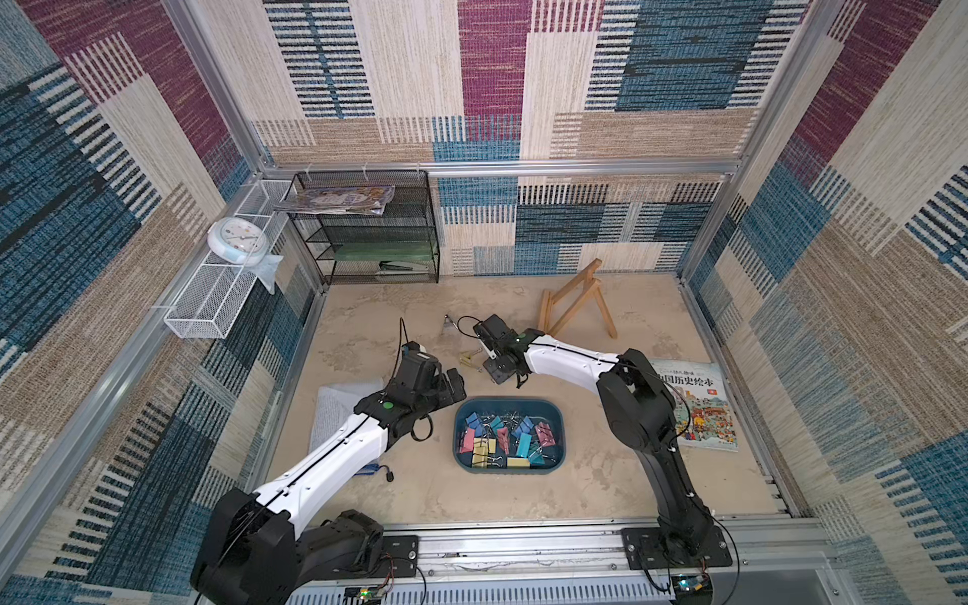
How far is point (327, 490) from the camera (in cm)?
48.0
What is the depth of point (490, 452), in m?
0.867
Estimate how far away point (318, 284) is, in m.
1.230
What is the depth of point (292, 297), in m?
1.114
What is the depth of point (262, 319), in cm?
95.9
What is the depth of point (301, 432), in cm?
91.7
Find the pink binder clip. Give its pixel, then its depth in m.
(543, 429), 0.882 m
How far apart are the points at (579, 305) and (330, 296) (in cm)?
76.3
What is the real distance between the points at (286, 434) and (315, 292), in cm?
50.4
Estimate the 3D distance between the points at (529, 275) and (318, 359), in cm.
68.5
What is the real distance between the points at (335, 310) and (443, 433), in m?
0.522
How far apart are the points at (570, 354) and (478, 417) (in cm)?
35.3
